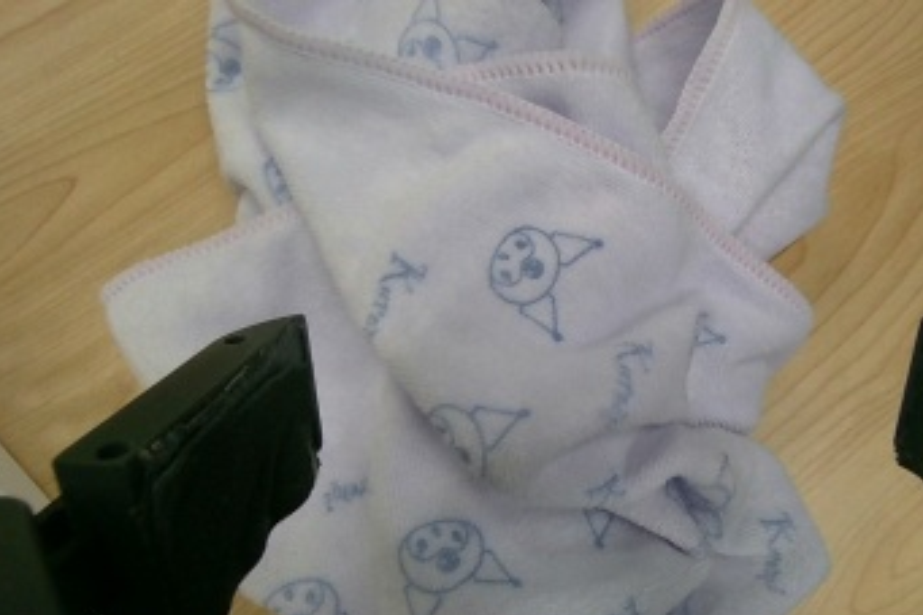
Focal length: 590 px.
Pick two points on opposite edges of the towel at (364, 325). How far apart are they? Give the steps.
Real size: about 20.7 cm
Opposite edges: (112, 325), (807, 325)
Size in pixels = 807 - 112 = 695 px
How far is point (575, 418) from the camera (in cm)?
14.0
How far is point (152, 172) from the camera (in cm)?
19.1
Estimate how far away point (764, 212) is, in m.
0.197
